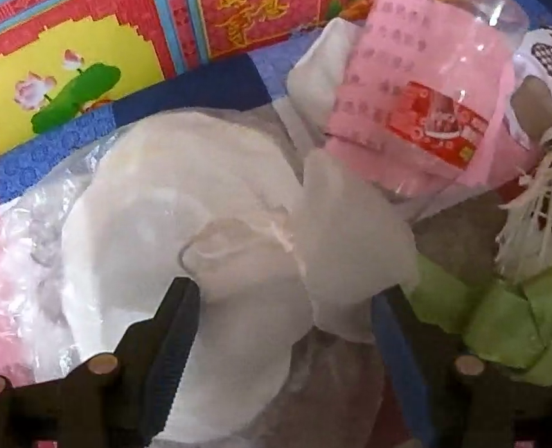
If I'm looking through this camera, how far away is the spot at pixel (474,61) (cm)? Use a full sentence. Along the camera's viewing axis, the spot at pixel (474,61) is 12.0 centimetres out.
Which is the more faraway one, the spot at pixel (138,107) or the spot at pixel (358,260)? Use a full sentence. Between the spot at pixel (138,107) and the spot at pixel (358,260), the object deeper in the scene is the spot at pixel (138,107).
Which is the more distant of the spot at pixel (310,239) and the spot at pixel (43,151)? Use a full sentence. Out of the spot at pixel (310,239) and the spot at pixel (43,151), the one further from the camera is the spot at pixel (43,151).
What distance is there between the spot at pixel (281,71) and the spot at pixel (474,61) (cm)? Use a full sentence. The distance from the spot at pixel (281,71) to the spot at pixel (474,61) is 9.6 centimetres.
